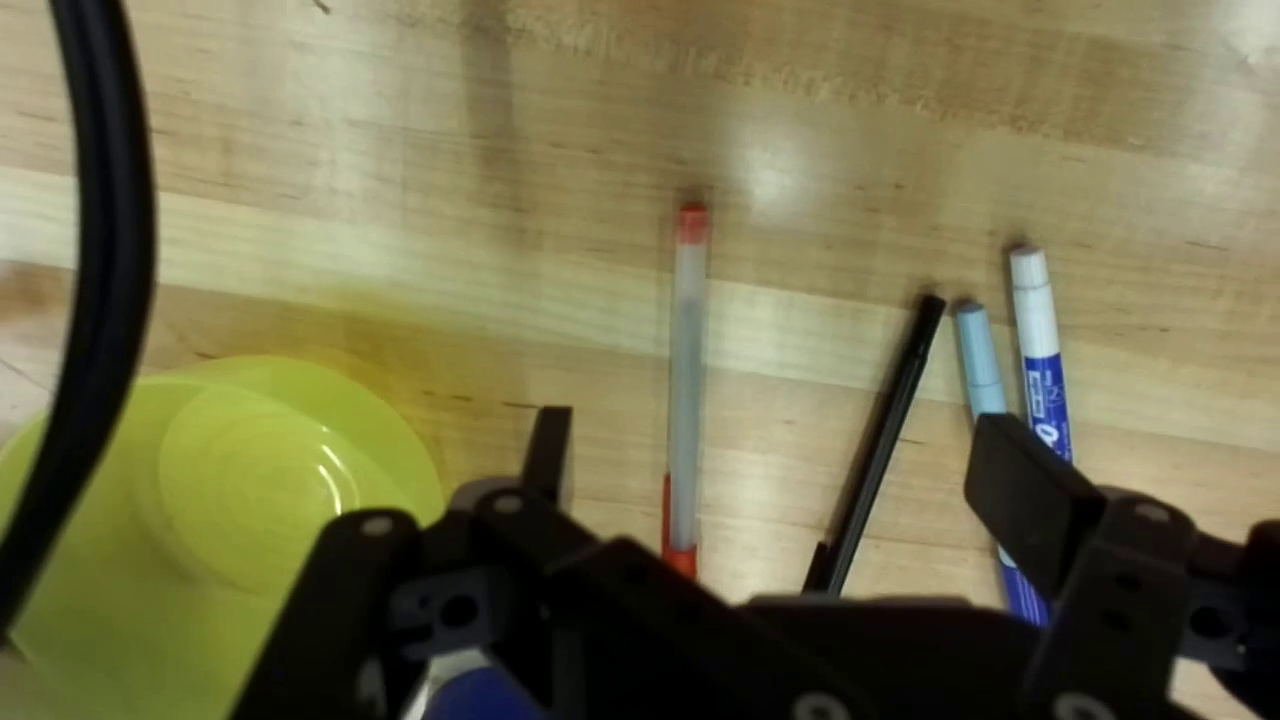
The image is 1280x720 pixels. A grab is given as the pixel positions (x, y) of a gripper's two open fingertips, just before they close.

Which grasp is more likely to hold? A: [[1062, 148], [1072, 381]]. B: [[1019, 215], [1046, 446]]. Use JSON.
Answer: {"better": "B", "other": "slips"}

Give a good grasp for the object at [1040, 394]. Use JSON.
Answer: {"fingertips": [[999, 212], [1058, 451]]}

